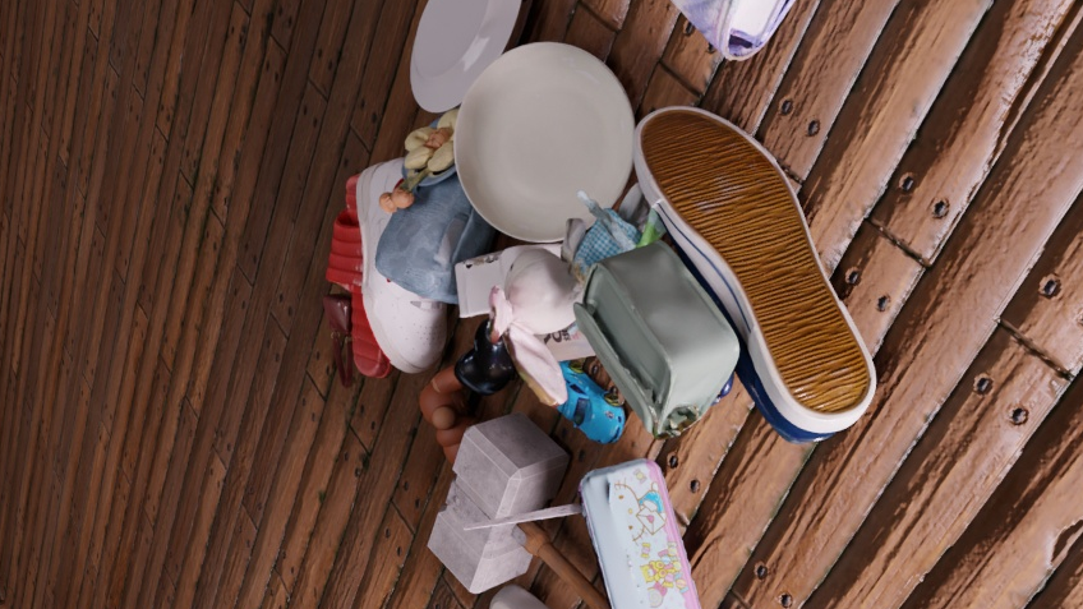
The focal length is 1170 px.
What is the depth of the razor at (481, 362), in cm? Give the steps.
Edge pixels: (481, 322), (514, 379)
Real size across the view ~ 6.6 cm
Apparent size = sqrt((514 - 481)**2 + (379 - 322)**2) = 66 px
Distance from the camera = focal length * real size / apparent size = 1170 * 6.6 / 66 = 117.0 cm
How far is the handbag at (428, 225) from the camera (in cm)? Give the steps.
Edge pixels: (455, 168), (387, 281)
Real size across the view ~ 13.2 cm
Apparent size = sqrt((455 - 387)**2 + (281 - 168)**2) = 132 px
Distance from the camera = focal length * real size / apparent size = 1170 * 13.2 / 132 = 117.0 cm
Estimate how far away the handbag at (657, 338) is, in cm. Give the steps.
Edge pixels: (604, 258), (707, 411)
Real size across the view ~ 13.9 cm
Apparent size = sqrt((707 - 604)**2 + (411 - 258)**2) = 184 px
Distance from the camera = focal length * real size / apparent size = 1170 * 13.9 / 184 = 88.4 cm
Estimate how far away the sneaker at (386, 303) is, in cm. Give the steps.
Edge pixels: (363, 171), (425, 372)
Real size across the view ~ 23.0 cm
Apparent size = sqrt((425 - 363)**2 + (372 - 171)**2) = 210 px
Distance from the camera = focal length * real size / apparent size = 1170 * 23.0 / 210 = 128.1 cm
